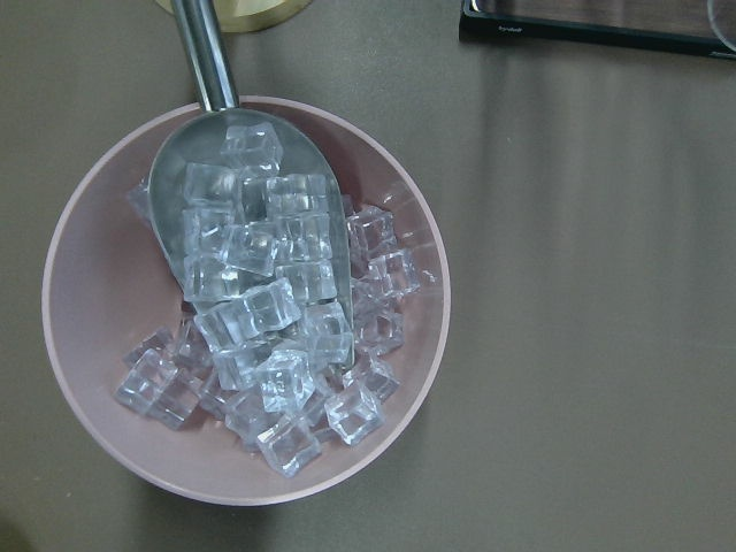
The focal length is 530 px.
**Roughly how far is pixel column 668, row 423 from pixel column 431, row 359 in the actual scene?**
My estimate is 20.2 cm.

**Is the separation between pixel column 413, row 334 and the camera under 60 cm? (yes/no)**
Yes

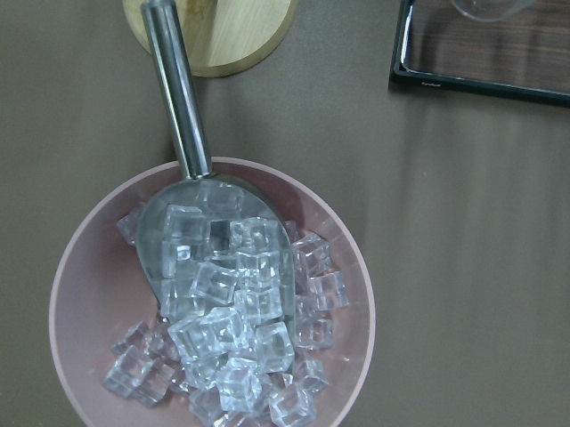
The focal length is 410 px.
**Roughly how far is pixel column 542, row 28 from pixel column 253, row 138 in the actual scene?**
My estimate is 26.0 cm.

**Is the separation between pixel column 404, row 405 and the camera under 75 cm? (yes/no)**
Yes

